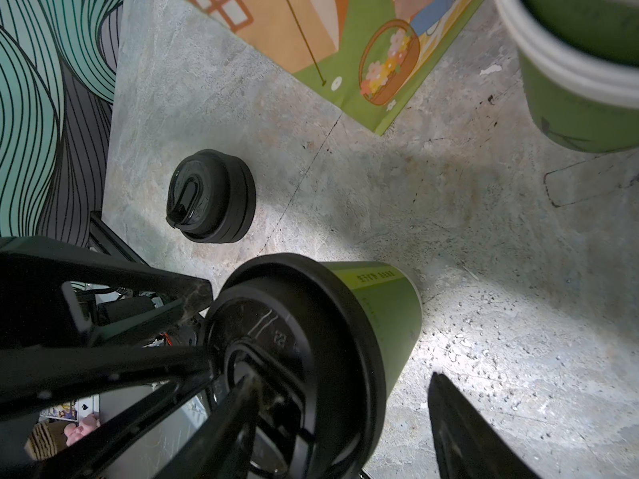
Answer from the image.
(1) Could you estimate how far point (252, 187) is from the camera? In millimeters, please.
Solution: 287 millimeters
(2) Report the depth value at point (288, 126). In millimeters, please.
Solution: 259 millimeters
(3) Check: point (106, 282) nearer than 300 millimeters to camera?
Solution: Yes
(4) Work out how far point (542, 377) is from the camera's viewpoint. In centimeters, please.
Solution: 14.7 centimeters
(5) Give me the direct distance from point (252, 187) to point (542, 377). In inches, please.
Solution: 10.8 inches
